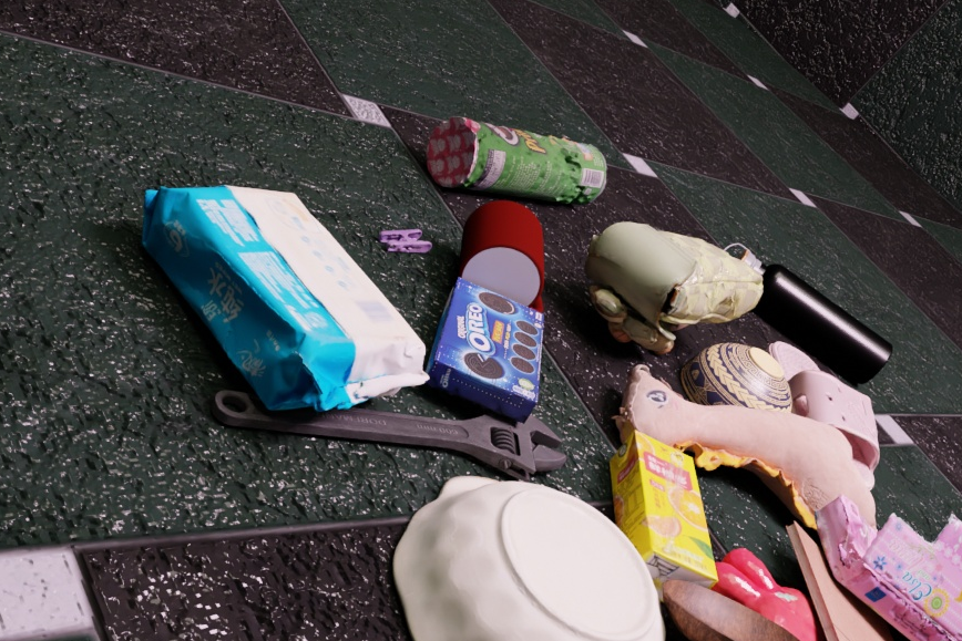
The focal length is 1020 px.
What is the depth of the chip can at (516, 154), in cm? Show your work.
Edges: (426, 149), (607, 173)
True span across the line of sight ≈ 19.5 cm
Span in pixels = √((607 - 426)² + (173 - 149)²) = 183 px
Distance from the camera = focal length · true span / span in pixels = 1020 · 19.5 / 183 = 108.7 cm
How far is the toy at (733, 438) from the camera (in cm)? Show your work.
Edges: (620, 407), (875, 503)
True span across the line of sight ≈ 23.4 cm
Span in pixels = √((875 - 620)² + (503 - 407)²) = 272 px
Distance from the camera = focal length · true span / span in pixels = 1020 · 23.4 / 272 = 87.8 cm
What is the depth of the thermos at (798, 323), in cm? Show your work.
Edges: (724, 249), (885, 365)
True span across the line of sight ≈ 24.1 cm
Span in pixels = √((885 - 724)² + (365 - 249)²) = 198 px
Distance from the camera = focal length · true span / span in pixels = 1020 · 24.1 / 198 = 124.2 cm
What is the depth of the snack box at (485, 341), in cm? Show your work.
Edges: (437, 328), (541, 371)
True span across the line of sight ≈ 8.7 cm
Span in pixels = √((541 - 437)² + (371 - 328)²) = 113 px
Distance from the camera = focal length · true span / span in pixels = 1020 · 8.7 / 113 = 78.5 cm
